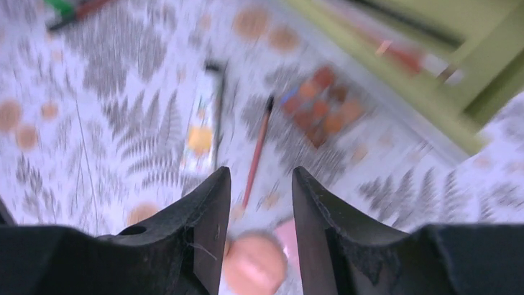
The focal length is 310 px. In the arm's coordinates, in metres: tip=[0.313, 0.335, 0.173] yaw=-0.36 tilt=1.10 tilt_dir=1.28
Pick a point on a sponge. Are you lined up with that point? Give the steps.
Sponge: pixel (253, 266)
Where the gripper would land, going straight down: (284, 190)
Offset right in the image ≈ -0.029 m
Offset up in the image ≈ -0.069 m
Image right, in the arm's axes = (cos(yaw), sin(yaw)) = (cos(-0.36), sin(-0.36)) = (0.936, -0.352)
Image up, in the arm's axes = (-sin(yaw), cos(yaw)) = (0.352, 0.936)
Move = offset right × image right + offset up × image up = -0.029 × (0.936, -0.352) + (-0.069) × (0.352, 0.936) = (-0.051, -0.054) m
Goal = tip + move = (0.313, 0.335) + (-0.051, -0.054) = (0.262, 0.281) m
Distance to move = √((-0.051)² + (-0.054)²) = 0.074 m
Lined up (within 0.02 m)? 0.074 ≥ 0.02, so no
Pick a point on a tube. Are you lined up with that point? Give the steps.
Tube: pixel (201, 126)
Where the gripper would land, going straight down: (284, 190)
Offset right in the image ≈ -0.080 m
Offset up in the image ≈ 0.063 m
Image right, in the arm's axes = (cos(yaw), sin(yaw)) = (cos(-0.36), sin(-0.36)) = (0.936, -0.352)
Image up, in the arm's axes = (-sin(yaw), cos(yaw)) = (0.352, 0.936)
Move = offset right × image right + offset up × image up = -0.080 × (0.936, -0.352) + 0.063 × (0.352, 0.936) = (-0.053, 0.087) m
Goal = tip + move = (0.313, 0.335) + (-0.053, 0.087) = (0.260, 0.422) m
Distance to move = √((-0.053)² + 0.087²) = 0.102 m
Lined up (within 0.02 m)? 0.102 ≥ 0.02, so no
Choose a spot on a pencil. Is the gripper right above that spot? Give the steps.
Pencil: pixel (258, 147)
Where the gripper would land, going straight down: (284, 190)
Offset right in the image ≈ -0.025 m
Offset up in the image ≈ 0.042 m
Image right, in the arm's axes = (cos(yaw), sin(yaw)) = (cos(-0.36), sin(-0.36)) = (0.936, -0.352)
Image up, in the arm's axes = (-sin(yaw), cos(yaw)) = (0.352, 0.936)
Move = offset right × image right + offset up × image up = -0.025 × (0.936, -0.352) + 0.042 × (0.352, 0.936) = (-0.009, 0.048) m
Goal = tip + move = (0.313, 0.335) + (-0.009, 0.048) = (0.304, 0.383) m
Distance to move = √((-0.009)² + 0.048²) = 0.049 m
Lined up (within 0.02 m)? 0.049 ≥ 0.02, so no
